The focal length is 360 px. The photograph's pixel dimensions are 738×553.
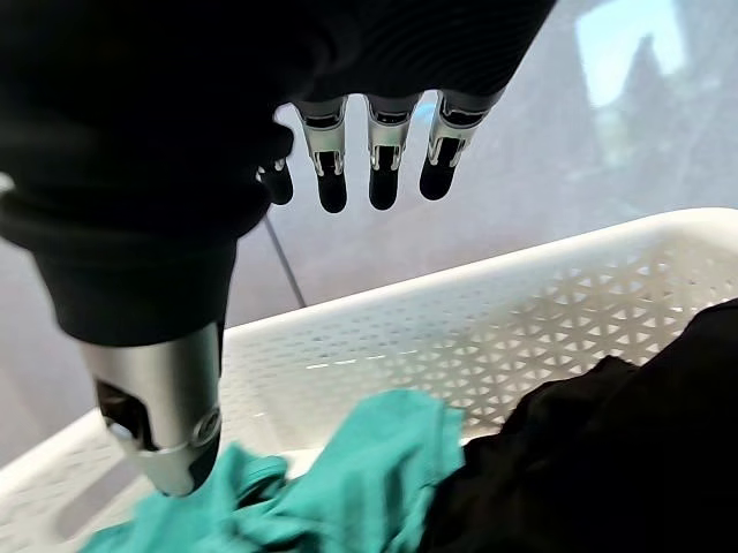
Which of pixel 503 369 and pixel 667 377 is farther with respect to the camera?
pixel 503 369

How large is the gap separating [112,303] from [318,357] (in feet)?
0.689

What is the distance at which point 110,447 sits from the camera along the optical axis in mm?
225

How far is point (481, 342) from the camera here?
23.4 centimetres

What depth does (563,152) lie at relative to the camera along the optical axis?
0.351m

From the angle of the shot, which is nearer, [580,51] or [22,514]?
[22,514]

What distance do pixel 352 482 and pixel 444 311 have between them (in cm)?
11.3

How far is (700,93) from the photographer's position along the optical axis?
0.300 metres

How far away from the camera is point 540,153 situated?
0.358 metres

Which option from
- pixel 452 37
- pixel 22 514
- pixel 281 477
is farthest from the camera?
pixel 281 477

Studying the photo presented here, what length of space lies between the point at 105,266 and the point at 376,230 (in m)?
0.394

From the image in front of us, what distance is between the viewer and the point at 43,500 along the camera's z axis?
0.628 feet

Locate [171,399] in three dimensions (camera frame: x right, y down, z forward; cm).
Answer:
(-4.1, 2.4, 8.3)

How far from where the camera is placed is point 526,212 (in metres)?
0.376

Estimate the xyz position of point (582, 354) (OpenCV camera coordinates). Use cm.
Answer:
(13.7, 3.6, 21.6)

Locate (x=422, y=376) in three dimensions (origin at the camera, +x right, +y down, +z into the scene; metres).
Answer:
(0.050, 0.057, 0.254)

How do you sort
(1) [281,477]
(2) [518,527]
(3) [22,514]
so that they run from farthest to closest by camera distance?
1. (1) [281,477]
2. (3) [22,514]
3. (2) [518,527]

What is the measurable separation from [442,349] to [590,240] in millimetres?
106

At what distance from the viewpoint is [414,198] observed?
1.360 ft

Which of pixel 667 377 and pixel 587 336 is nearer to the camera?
pixel 667 377

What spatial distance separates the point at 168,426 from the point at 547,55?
1.365ft

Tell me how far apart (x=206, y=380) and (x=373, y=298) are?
0.162 meters

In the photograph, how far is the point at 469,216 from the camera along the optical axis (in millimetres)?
398
